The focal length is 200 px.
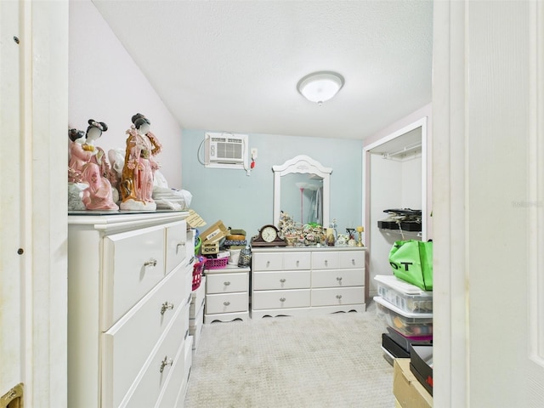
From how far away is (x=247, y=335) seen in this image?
82.6 inches

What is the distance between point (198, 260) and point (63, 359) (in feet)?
5.67

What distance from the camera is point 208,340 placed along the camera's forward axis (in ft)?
6.60

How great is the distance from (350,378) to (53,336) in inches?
75.2

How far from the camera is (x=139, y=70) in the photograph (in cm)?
158

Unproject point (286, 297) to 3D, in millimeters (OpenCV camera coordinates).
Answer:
(170, 1130, 2486)

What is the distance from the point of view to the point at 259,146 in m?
2.93

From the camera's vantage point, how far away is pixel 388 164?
10.4ft

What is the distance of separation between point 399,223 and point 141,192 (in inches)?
112

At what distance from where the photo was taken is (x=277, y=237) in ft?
8.58

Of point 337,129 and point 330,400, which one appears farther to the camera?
point 337,129

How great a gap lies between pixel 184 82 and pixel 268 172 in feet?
4.93

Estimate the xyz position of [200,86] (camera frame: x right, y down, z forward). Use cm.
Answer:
(-63, -104, 180)

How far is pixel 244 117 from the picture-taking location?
7.93ft

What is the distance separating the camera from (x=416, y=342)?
160 centimetres

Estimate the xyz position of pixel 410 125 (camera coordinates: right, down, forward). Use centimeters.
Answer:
(154, -87, 226)

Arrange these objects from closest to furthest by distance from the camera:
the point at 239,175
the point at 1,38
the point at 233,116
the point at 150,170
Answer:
1. the point at 1,38
2. the point at 150,170
3. the point at 233,116
4. the point at 239,175

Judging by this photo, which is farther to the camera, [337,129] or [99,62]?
[337,129]

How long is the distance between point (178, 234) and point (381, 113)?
242cm

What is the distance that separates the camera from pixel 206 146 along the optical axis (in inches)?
110

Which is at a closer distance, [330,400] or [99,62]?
[99,62]

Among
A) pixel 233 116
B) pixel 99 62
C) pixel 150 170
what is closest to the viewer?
pixel 150 170

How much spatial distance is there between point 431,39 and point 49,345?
2145 millimetres
